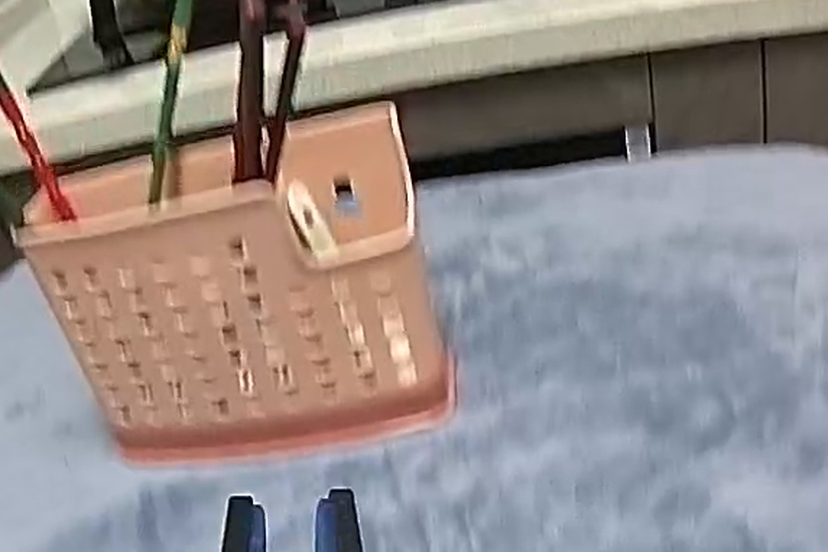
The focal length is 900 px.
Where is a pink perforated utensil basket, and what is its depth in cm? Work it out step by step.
Location: (211, 334)
Opposite edges: (67, 339), (421, 260)
Apparent size = sqrt((421 - 67)^2 + (339 - 260)^2) = 363 px
Real size: about 18.1 cm
Distance = focal length * real size / apparent size = 900 * 18.1 / 363 = 44.9 cm
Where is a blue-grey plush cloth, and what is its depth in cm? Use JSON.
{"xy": [757, 479], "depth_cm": 34.3}
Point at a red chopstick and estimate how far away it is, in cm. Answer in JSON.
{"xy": [42, 172], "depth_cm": 45.3}
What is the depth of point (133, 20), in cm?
105.2
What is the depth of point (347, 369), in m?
0.428
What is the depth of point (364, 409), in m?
0.440
